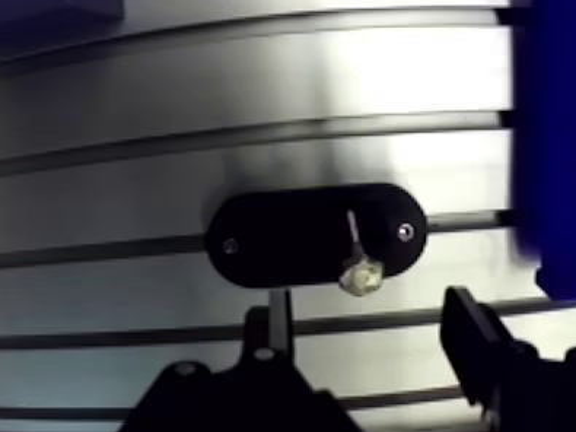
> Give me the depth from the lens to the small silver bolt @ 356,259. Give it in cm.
Roughly 22.0 centimetres.
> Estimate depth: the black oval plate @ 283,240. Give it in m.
About 0.257 metres from the camera.
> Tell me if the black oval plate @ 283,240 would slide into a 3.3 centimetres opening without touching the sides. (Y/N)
N.
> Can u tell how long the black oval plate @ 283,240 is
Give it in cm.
Probably 10.4 centimetres.
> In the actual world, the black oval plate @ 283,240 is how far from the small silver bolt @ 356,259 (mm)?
I'd say 47 millimetres.
